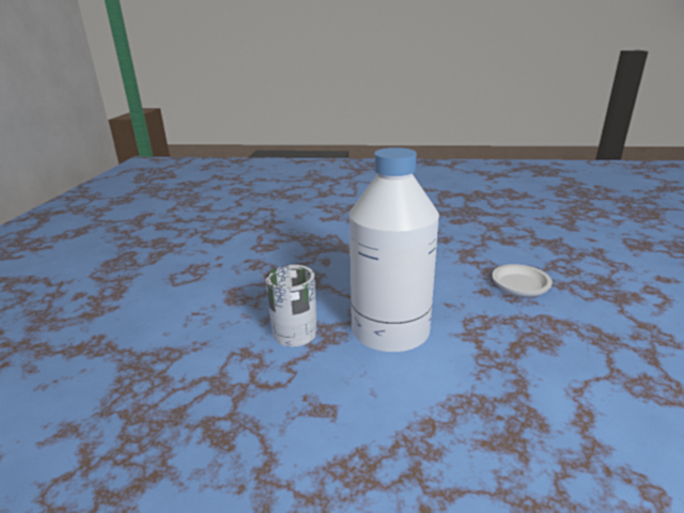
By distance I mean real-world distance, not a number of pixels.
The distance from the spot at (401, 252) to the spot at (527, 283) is 0.193 m.
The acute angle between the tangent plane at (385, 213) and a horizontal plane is 55 deg.
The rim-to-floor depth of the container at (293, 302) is 0.054 m.
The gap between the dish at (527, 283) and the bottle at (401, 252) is 0.089 m.
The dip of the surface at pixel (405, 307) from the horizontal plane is 90 deg.
